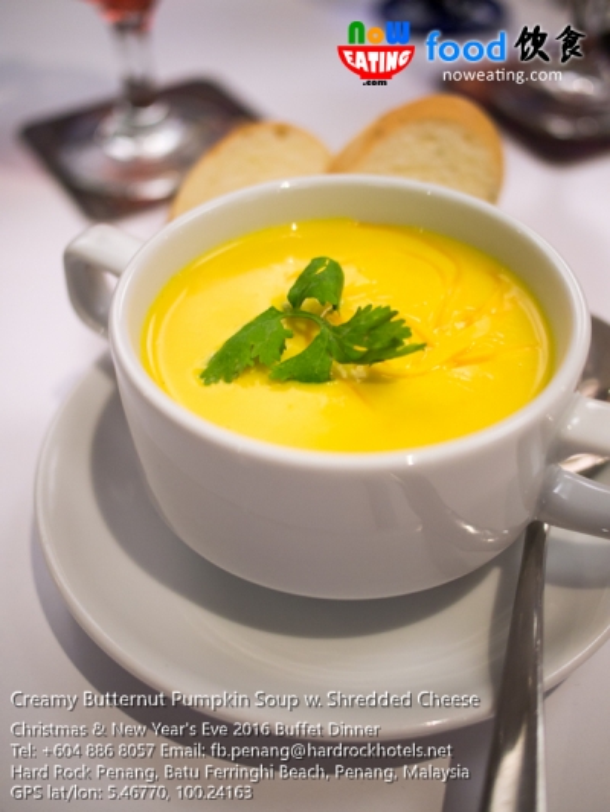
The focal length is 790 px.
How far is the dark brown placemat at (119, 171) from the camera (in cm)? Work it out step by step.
Opposite edges: (53, 174), (255, 115)
True size ≈ 11.2 cm
Apparent size = sqrt((255 - 53)^2 + (174 - 115)^2) = 210 px
Depth = focal length * true size / apparent size = 790 * 11.2 / 210 = 42.1 cm
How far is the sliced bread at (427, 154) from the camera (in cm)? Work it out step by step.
Opposite edges: (336, 155), (501, 187)
True size ≈ 6.5 cm
Apparent size = sqrt((501 - 336)^2 + (187 - 155)^2) = 168 px
Depth = focal length * true size / apparent size = 790 * 6.5 / 168 = 30.6 cm
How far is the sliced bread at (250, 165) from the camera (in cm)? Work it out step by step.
Opposite edges: (171, 206), (330, 156)
True size ≈ 6.8 cm
Apparent size = sqrt((330 - 171)^2 + (206 - 156)^2) = 167 px
Depth = focal length * true size / apparent size = 790 * 6.8 / 167 = 32.2 cm
